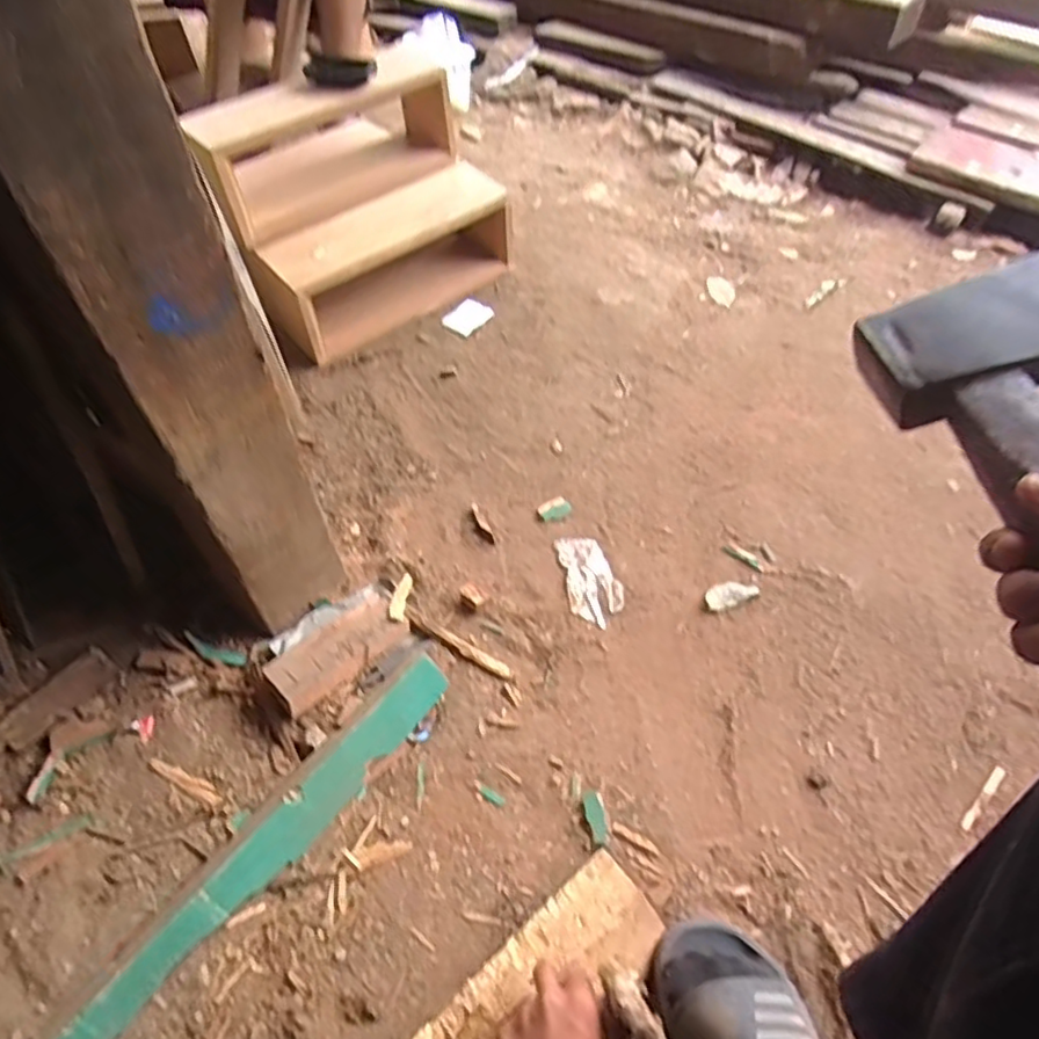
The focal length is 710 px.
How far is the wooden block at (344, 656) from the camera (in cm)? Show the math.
Endpoints: (280, 706), (405, 623)
True size ≈ 17.0 cm
Apparent size = √((405 − 280)² + (706 − 623)²) = 150 px
Distance = focal length × true size ÷ apparent size = 710 × 17.0 ÷ 150 = 80.5 cm
